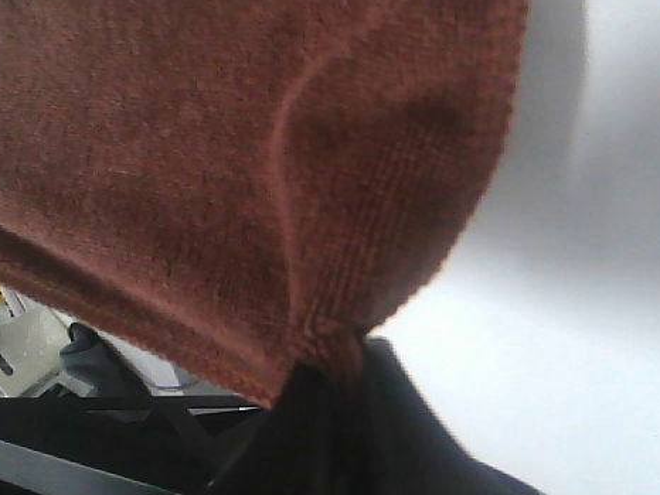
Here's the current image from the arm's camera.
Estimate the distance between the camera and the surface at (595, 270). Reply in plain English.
From where the picture was taken, the surface at (595, 270) is about 11.3cm away.

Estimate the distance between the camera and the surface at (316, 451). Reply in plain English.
From where the picture was taken, the surface at (316, 451) is about 8.4cm away.

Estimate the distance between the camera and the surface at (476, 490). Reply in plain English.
From where the picture was taken, the surface at (476, 490) is about 7.6cm away.

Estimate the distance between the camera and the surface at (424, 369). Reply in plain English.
From where the picture was taken, the surface at (424, 369) is about 15.4cm away.

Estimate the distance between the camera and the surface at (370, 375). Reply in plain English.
From where the picture was taken, the surface at (370, 375) is about 10.3cm away.

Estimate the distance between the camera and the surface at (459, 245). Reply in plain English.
From where the picture was taken, the surface at (459, 245) is about 12.7cm away.

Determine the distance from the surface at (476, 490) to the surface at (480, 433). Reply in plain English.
The surface at (476, 490) and the surface at (480, 433) are 8.1cm apart.

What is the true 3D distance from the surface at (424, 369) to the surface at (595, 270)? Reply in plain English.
The direct distance between the surface at (424, 369) and the surface at (595, 270) works out to 5.1cm.

